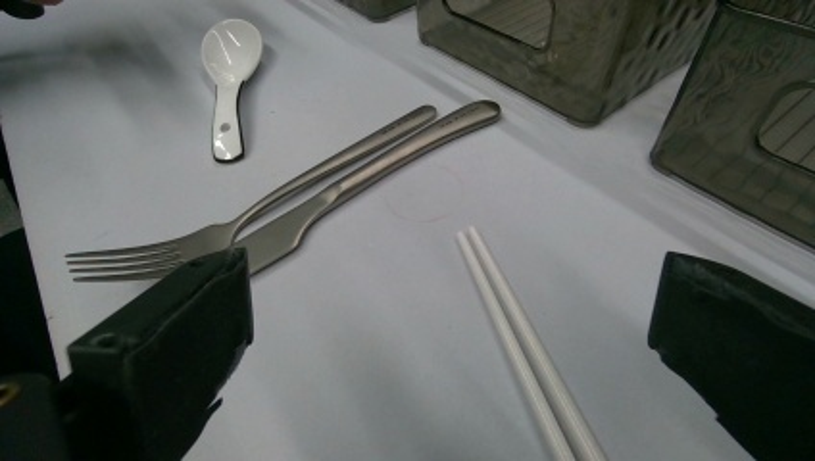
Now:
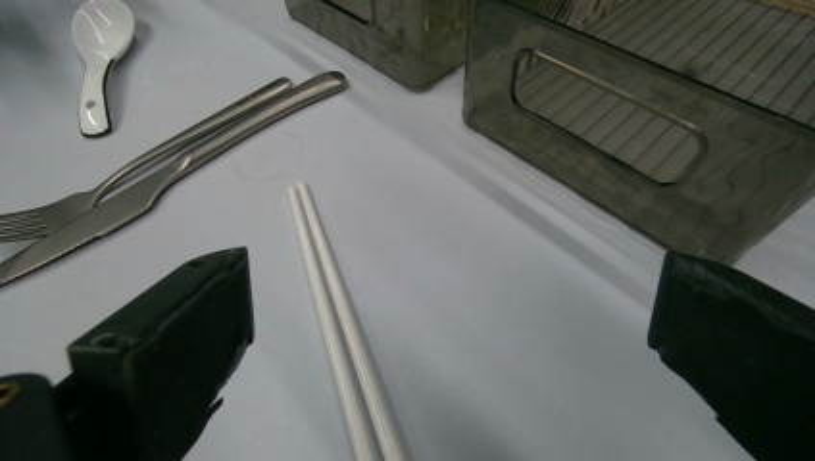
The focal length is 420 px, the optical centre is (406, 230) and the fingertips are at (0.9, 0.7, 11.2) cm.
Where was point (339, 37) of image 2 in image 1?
[485, 64]
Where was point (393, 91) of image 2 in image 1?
[554, 124]
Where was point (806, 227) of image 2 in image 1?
out of view
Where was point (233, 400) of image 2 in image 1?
out of view
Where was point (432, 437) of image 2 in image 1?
out of view
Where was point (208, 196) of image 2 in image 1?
[361, 237]
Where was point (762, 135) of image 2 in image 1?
out of view
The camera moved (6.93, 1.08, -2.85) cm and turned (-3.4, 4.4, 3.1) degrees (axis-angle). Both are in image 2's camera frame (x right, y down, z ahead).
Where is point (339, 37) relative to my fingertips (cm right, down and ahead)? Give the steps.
In image 1: (485, 64)
Lens distortion: small
Corrected for the turn = (485, 64) rotated by (3.4, -4.4, -3.1) degrees = (444, 33)
Disparity in x = 444 - 339 = 105 px
Pixels from centre = 444 - 406 = 38 px
Depth = (focal length · move right - pixels from centre · move ahead) / disparity = (420 · 6.93 - 38 · (-2.85)) / 105 = (2910.6 - (-108.3)) / 105 = 3018.9 / 105 = 28.8 cm
Right of the camera ≈ -4.7 cm
Down from the camera ≈ -13.4 cm
From the fingertips = (right, down, depth) - fingertips = (-4.7, -13.4, 28.8) - (0.9, 0.7, 11.2) = (-5.6, -14.1, 17.6) cm
Would the fingertips close on that exact spot? no
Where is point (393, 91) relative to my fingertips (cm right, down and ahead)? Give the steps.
In image 1: (554, 124)
Lens distortion: small
Corrected for the turn = (554, 124) rotated by (3.4, -4.4, -3.1) degrees = (514, 93)
Disparity in x = 514 - 393 = 121 px
Pixels from centre = 514 - 406 = 108 px
Depth = (focal length · move right - pixels from centre · move ahead) / disparity = (420 · 6.93 - 108 · (-2.85)) / 121 = (2910.6 - (-307.8)) / 121 = 3218.4 / 121 = 26.6 cm
Right of the camera = (x - centre x) · depth / focal length = (393 - 406) · 26.6 / 420 = -0.8 cm
Down from the camera = (y - centre y) · depth / focal length = (91 - 230) · 26.6 / 420 = -8.8 cm
From the fingertips = (right, down, depth) - fingertips = (-0.8, -8.8, 26.6) - (0.9, 0.7, 11.2) = (-1.7, -9.5, 15.4) cm
Would the fingertips close on that exact spot? no
